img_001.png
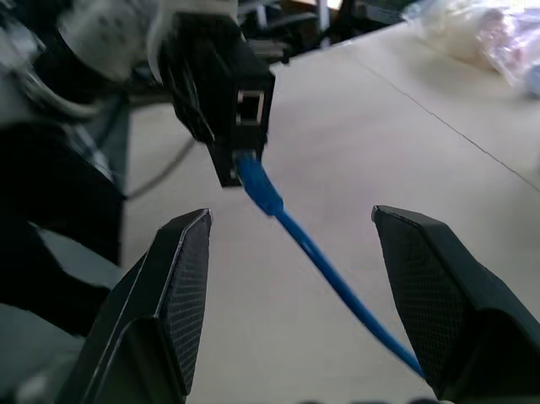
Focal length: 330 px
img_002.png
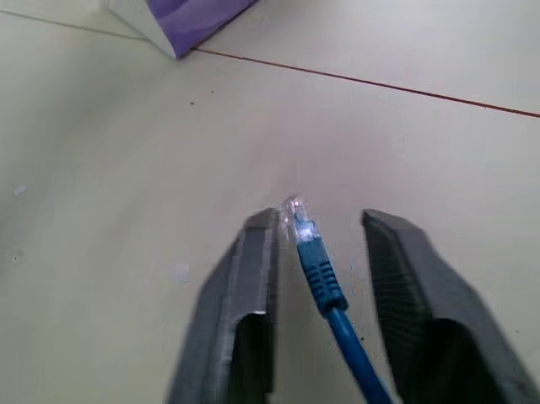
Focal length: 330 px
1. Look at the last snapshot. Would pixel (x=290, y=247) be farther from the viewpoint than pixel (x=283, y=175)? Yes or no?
no
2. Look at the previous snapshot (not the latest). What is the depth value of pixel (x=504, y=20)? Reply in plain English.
Roughly 440 mm.
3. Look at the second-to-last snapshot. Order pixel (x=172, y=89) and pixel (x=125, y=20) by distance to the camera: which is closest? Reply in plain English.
It's pixel (x=172, y=89).
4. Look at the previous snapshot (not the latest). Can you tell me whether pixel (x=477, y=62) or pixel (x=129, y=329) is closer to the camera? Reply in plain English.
Closer: pixel (x=129, y=329)
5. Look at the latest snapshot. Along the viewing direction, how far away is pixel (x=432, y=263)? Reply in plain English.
It's 68 mm away.
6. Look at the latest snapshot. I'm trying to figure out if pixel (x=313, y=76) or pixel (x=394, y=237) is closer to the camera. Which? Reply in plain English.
Pixel (x=394, y=237).
